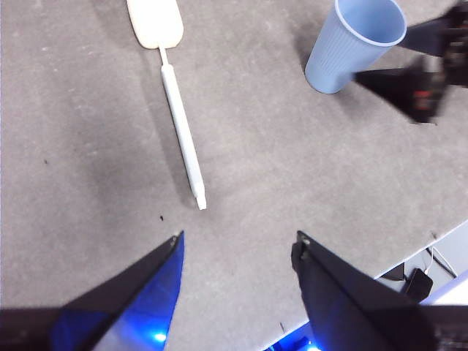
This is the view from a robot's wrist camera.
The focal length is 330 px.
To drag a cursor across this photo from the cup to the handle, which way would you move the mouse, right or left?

Left

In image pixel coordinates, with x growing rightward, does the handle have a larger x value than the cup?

No

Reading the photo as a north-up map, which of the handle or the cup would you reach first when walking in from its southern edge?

The handle

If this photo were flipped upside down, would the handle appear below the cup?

No

